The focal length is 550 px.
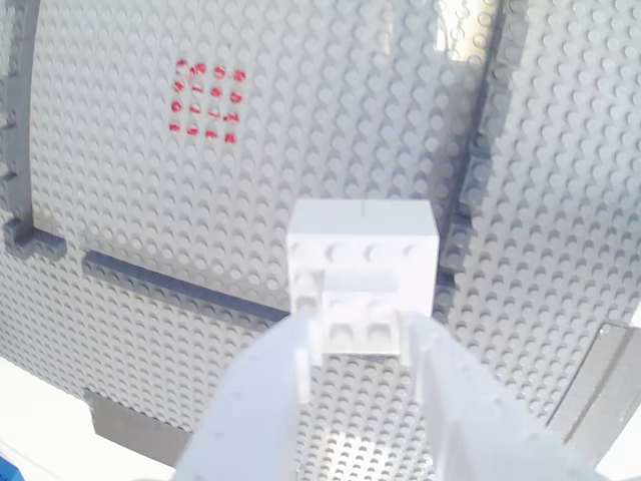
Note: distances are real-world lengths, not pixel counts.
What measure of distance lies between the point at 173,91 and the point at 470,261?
134 millimetres

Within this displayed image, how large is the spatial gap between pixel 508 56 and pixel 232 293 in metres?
0.150

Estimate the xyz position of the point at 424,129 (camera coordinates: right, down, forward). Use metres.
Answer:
(0.026, -0.032, 0.192)

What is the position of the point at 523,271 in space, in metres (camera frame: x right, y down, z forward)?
(0.069, 0.020, 0.209)

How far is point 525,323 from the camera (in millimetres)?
218

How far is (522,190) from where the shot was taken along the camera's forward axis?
198mm

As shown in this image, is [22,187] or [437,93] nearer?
[437,93]

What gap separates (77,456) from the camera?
1.102 ft

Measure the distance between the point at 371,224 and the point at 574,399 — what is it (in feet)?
0.567

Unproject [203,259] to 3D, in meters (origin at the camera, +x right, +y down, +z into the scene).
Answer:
(-0.063, 0.017, 0.228)

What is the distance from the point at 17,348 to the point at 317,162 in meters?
0.255

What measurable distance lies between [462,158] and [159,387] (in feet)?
0.656

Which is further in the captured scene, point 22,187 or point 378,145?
point 22,187

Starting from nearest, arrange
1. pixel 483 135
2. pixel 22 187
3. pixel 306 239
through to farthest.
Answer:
1. pixel 306 239
2. pixel 483 135
3. pixel 22 187

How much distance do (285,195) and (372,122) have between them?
0.143 feet

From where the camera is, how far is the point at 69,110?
211mm

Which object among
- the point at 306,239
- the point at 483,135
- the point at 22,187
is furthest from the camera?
the point at 22,187

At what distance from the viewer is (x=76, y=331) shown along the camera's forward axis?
0.267 metres

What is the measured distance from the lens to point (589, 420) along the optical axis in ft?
0.765

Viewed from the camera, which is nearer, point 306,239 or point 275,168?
point 306,239

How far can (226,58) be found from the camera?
0.192m

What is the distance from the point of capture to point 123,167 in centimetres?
21.6

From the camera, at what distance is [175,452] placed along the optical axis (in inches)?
11.60
